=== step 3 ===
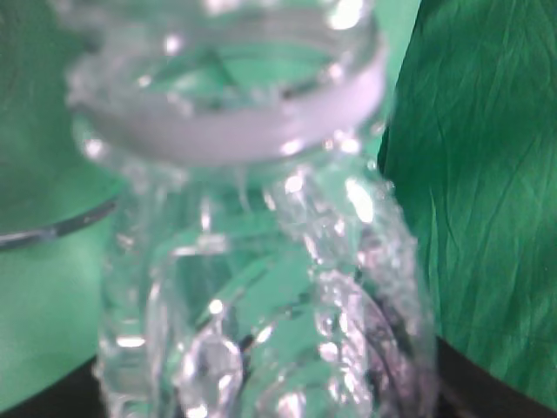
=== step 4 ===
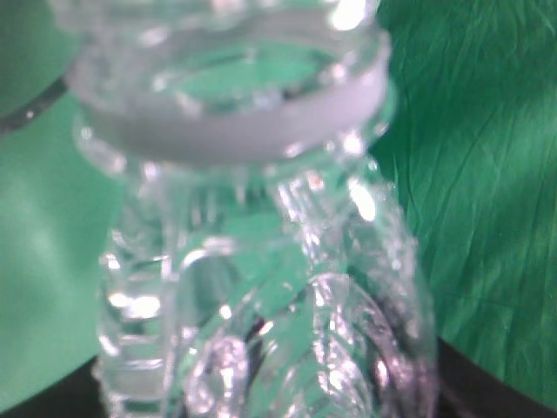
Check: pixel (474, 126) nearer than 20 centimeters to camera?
nope
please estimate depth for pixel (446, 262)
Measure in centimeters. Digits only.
40
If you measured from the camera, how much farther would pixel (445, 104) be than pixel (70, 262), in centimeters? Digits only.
25
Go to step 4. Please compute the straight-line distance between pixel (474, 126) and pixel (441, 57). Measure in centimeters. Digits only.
9
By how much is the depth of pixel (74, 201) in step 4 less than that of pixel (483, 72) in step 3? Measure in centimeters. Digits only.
27
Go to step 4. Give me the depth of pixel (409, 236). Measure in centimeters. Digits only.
41
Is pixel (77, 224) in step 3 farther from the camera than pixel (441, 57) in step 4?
nope
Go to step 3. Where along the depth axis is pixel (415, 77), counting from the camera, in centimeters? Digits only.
48
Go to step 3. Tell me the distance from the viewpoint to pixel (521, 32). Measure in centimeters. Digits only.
45
